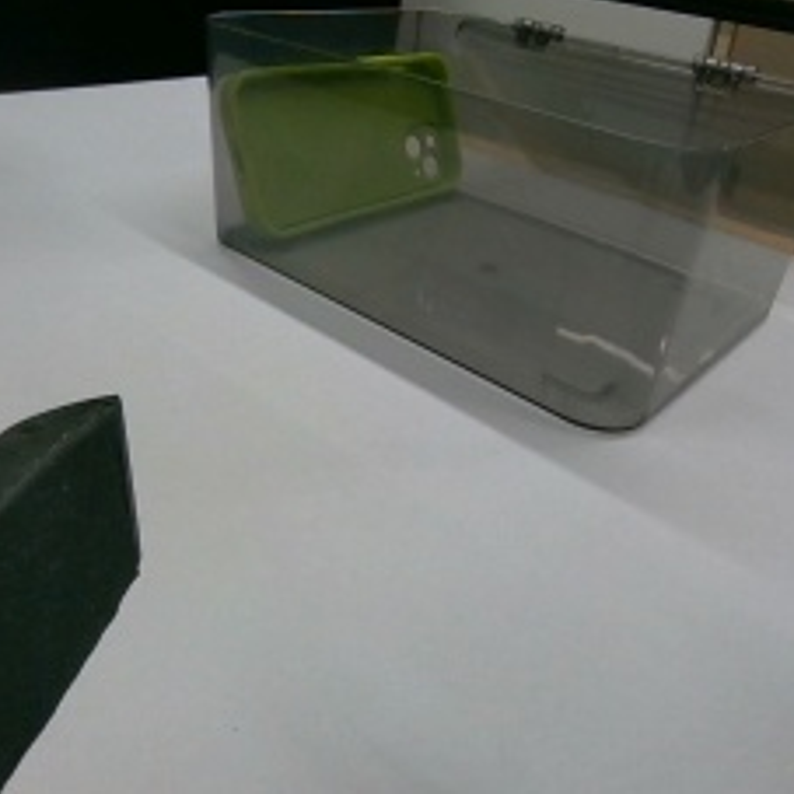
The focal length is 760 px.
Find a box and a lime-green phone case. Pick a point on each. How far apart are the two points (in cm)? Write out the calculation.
Box: at (547, 194), depth ≈ 23.3 cm
Lime-green phone case: at (341, 141), depth ≈ 28.1 cm
Gap in the image plane ≈ 7.5 cm
Depth gap = 28.1 − 23.3 = 4.8 cm
Straight-line distance = √(gap in the image plane² + depth gap²) = √(7.5² + 4.8²) = 8.9 cm
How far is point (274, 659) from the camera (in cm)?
16.9
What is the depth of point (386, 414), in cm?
25.5
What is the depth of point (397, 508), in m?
0.216
